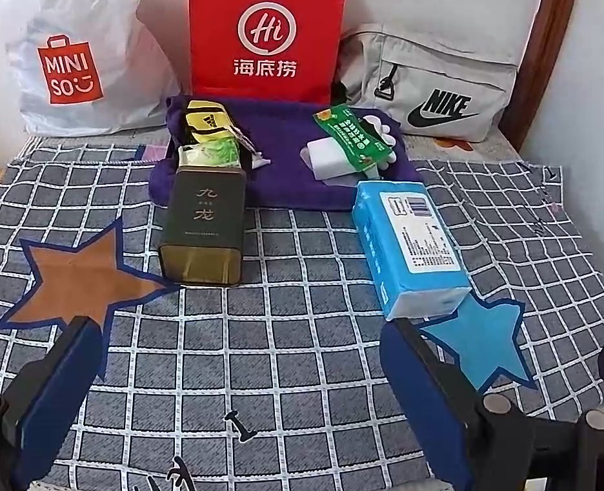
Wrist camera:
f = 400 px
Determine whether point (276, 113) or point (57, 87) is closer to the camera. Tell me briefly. Measured from the camera, the closer of point (276, 113) and point (57, 87) is point (57, 87).
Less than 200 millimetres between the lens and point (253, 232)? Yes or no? no
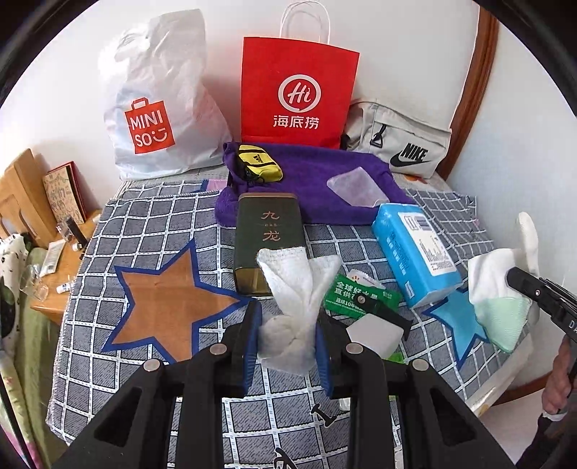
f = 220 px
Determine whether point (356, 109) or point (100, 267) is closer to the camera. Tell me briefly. Measured from the camera, the closer of point (356, 109) and point (100, 267) is point (100, 267).
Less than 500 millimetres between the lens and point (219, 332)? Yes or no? yes
